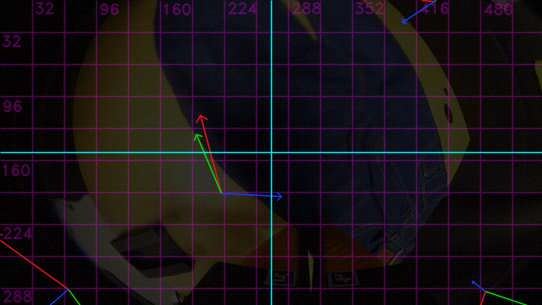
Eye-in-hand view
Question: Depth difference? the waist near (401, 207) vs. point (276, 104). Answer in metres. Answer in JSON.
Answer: {"result_m": 0.022}

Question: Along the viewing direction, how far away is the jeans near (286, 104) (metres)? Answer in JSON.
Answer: {"result_m": 0.148}

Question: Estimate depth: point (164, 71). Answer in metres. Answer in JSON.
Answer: {"result_m": 0.134}

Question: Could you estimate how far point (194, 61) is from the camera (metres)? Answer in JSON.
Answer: {"result_m": 0.134}

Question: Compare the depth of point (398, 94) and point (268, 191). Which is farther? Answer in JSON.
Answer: {"result": "point (398, 94)"}

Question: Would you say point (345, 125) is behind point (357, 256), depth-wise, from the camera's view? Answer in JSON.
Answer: {"result": true}

